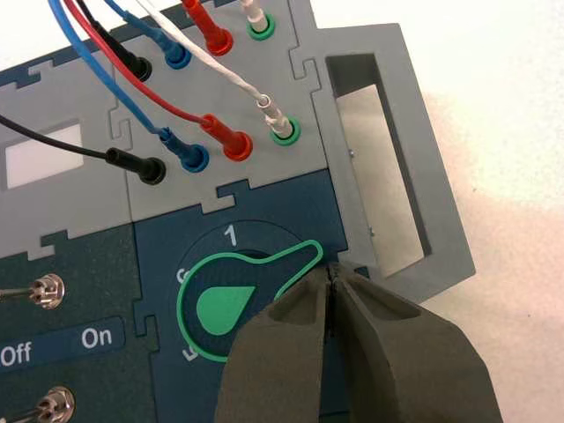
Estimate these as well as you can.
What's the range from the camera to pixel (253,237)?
The depth of pixel (253,237) is 16.6 cm.
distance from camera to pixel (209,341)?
The camera sees pixel (209,341) at a depth of 14.3 cm.
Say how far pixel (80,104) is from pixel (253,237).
Going straight from pixel (80,104) to pixel (253,237) covers 12.2 cm.
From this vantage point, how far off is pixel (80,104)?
The camera is separated from pixel (80,104) by 20.4 cm.
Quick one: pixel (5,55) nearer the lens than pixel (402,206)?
No.
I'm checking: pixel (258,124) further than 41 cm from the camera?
No.
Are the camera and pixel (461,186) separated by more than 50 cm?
No.
